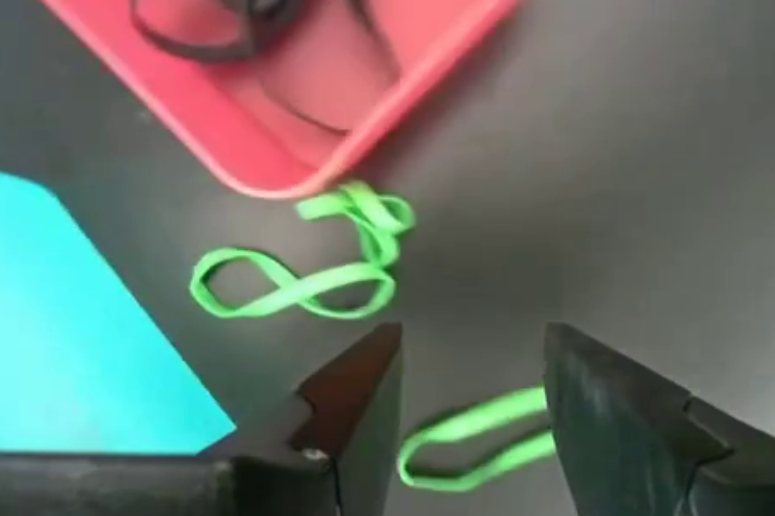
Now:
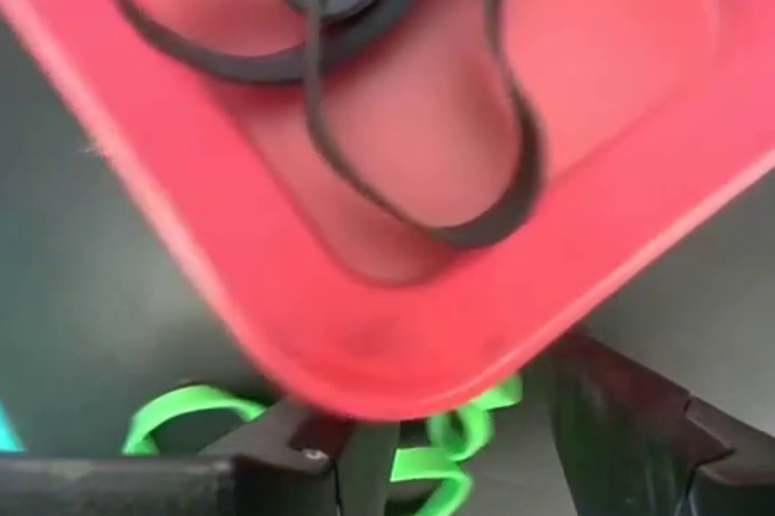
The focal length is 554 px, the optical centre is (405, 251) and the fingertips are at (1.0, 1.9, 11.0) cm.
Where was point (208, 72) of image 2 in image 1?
[195, 59]
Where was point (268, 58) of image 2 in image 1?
[227, 44]
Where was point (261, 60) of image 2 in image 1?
[223, 46]
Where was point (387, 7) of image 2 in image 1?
[293, 0]
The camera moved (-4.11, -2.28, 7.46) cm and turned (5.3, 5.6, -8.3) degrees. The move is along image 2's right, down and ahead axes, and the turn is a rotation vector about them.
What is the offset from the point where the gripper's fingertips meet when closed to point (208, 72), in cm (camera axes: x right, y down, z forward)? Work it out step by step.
Match in image 1: (195, 59)
Lens distortion: small
Corrected for the turn = (195, 59) rotated by (-5.3, -5.6, 8.3) degrees = (165, 76)
Disparity in x = 165 - 208 = -43 px
Pixels from centre = 165 - 405 = -240 px
Depth = (focal length × move right - pixels from centre × move ahead) / disparity = (554 × (-4.11) - (-240) × 7.46) / (-43) = (-2276.94 - (-1790.4)) / (-43) = -486.54 / (-43) = 11.3 cm
Right of the camera = (x - centre x) × depth / focal length = (208 - 405) × 11.3 / 554 = -4.0 cm
Down from the camera = (y - centre y) × depth / focal length = (72 - 251) × 11.3 / 554 = -3.7 cm
From the fingertips = (right, down, depth) - fingertips = (-4.0, -3.7, 11.3) - (1.0, 1.9, 11.0) = (-5.0, -5.6, 0.3) cm
Between the fingers? no
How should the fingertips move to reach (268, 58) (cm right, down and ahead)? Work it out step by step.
Match in image 1: (227, 44)
Lens distortion: small
Corrected for the turn = (227, 44) rotated by (-5.3, -5.6, 8.3) degrees = (201, 67)
Disparity in x = 201 - 268 = -67 px
Pixels from centre = 201 - 405 = -204 px
Depth = (focal length × move right - pixels from centre × move ahead) / disparity = (554 × (-4.11) - (-204) × 7.46) / (-67) = (-2276.94 - (-1521.84)) / (-67) = -755.1 / (-67) = 11.3 cm
Right of the camera = (x - centre x) × depth / focal length = (268 - 405) × 11.3 / 554 = -2.8 cm
Down from the camera = (y - centre y) × depth / focal length = (58 - 251) × 11.3 / 554 = -3.9 cm
From the fingertips = (right, down, depth) - fingertips = (-2.8, -3.9, 11.3) - (1.0, 1.9, 11.0) = (-3.8, -5.8, 0.3) cm
Between the fingers? no
